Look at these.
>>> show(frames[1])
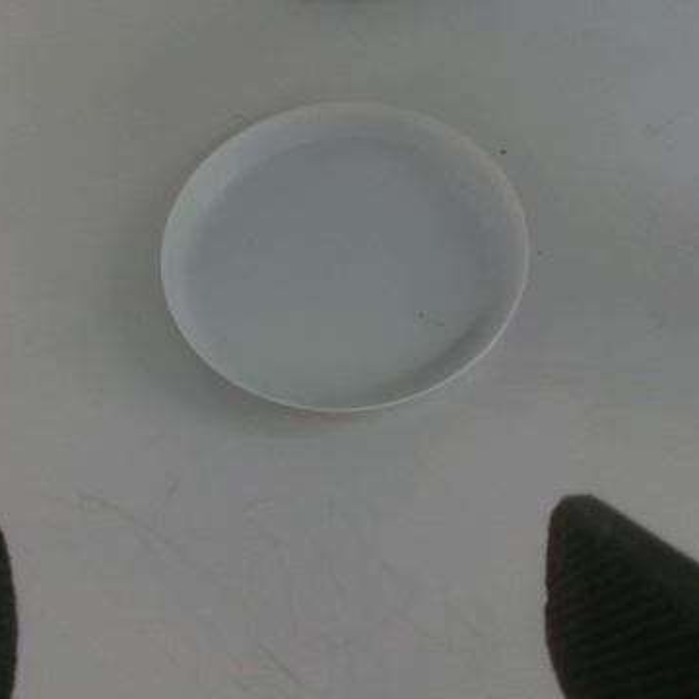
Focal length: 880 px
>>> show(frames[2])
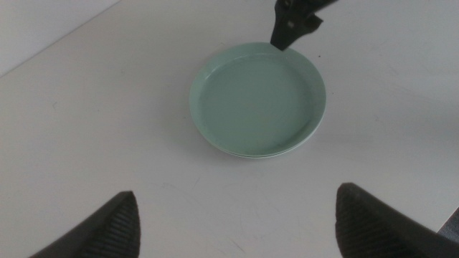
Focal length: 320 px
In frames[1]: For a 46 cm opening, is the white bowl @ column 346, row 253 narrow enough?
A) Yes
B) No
A) Yes
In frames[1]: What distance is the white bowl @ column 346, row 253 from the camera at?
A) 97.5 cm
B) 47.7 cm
B) 47.7 cm
